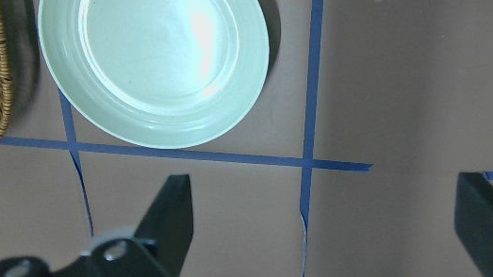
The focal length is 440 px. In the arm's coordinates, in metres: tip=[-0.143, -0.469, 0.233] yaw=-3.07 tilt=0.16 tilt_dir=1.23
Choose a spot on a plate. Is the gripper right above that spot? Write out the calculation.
Plate: pixel (153, 30)
Spot straight below the gripper: (327, 26)
Offset right in the image ~ -0.153 m
Offset up in the image ~ -0.002 m
Image right, in the arm's axes = (cos(yaw), sin(yaw)) = (cos(-3.07), sin(-3.07)) = (-0.997, -0.072)
Image up, in the arm's axes = (-sin(yaw), cos(yaw)) = (0.072, -0.997)
Move = offset right * image right + offset up * image up = -0.153 * (-0.997, -0.072) + (-0.002) * (0.072, -0.997) = (0.152, 0.013) m
Target = tip + move = (-0.143, -0.469) + (0.152, 0.013) = (0.009, -0.456) m
Length of the move = sqrt(0.152**2 + 0.013**2) = 0.153 m
Lined up (within 0.02 m)? 0.153 >= 0.02, so no
